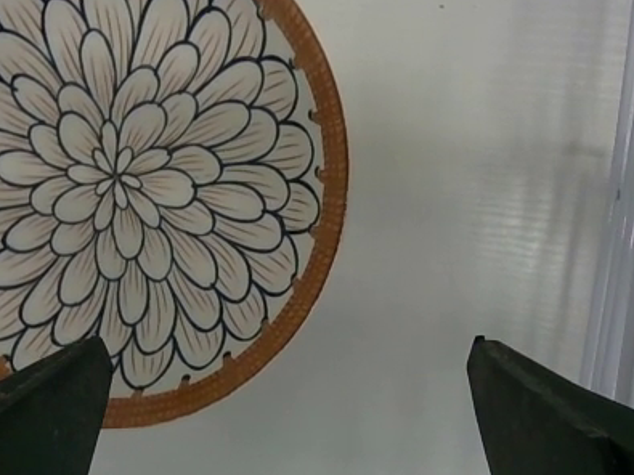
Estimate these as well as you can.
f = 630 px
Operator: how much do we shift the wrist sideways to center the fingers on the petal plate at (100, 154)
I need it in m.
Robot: left by 0.082
